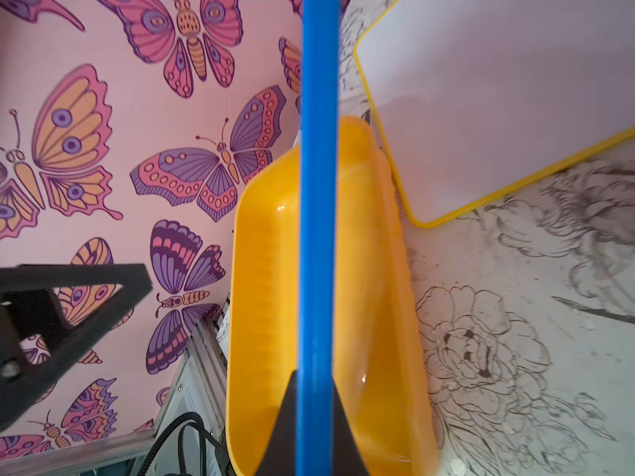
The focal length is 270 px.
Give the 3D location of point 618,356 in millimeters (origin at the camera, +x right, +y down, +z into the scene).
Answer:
(195, 71, 181)

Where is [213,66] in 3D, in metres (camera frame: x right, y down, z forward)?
(-0.167, -0.256, 0.417)

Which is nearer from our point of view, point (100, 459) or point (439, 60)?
point (439, 60)

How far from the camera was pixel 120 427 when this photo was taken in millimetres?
569

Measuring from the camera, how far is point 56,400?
46.6cm

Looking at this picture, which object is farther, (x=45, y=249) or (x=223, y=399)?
(x=223, y=399)

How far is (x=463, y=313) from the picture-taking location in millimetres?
245

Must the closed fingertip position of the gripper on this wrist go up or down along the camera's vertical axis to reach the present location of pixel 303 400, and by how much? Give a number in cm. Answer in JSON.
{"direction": "up", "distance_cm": 1.8}

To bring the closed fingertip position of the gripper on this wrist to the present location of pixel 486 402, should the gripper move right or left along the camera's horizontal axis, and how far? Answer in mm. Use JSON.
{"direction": "right", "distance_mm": 138}

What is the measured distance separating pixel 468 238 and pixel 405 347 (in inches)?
4.61

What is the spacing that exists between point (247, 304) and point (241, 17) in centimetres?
41.7

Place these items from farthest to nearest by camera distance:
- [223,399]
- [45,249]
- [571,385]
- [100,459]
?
[100,459], [223,399], [45,249], [571,385]

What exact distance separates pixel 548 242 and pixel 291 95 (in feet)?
1.515

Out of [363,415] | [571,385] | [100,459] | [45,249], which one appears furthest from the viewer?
[100,459]

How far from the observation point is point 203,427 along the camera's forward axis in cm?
41.9

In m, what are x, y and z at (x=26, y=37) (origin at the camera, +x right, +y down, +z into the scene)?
(-0.337, -0.216, 0.294)

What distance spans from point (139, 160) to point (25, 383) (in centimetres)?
37.7

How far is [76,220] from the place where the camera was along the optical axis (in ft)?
1.263

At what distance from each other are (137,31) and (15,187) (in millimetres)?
249

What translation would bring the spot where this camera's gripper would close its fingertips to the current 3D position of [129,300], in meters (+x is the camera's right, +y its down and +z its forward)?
(-0.099, -0.018, 0.045)

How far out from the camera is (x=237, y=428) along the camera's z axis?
0.327 metres

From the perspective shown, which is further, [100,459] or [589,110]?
[100,459]

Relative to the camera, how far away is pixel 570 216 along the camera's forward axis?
209mm

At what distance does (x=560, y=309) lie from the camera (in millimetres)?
204

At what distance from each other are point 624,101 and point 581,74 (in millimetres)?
37

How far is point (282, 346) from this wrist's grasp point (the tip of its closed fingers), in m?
0.317

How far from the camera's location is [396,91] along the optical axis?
33.7cm
